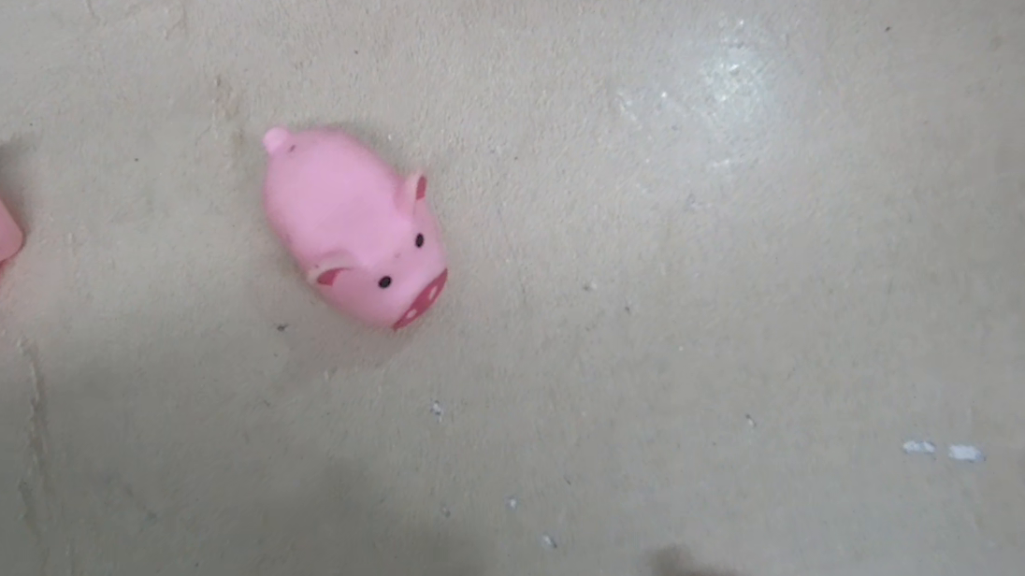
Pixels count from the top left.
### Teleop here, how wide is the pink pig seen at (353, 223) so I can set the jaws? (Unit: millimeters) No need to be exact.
30 mm

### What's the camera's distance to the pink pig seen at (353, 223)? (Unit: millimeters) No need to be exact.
133 mm

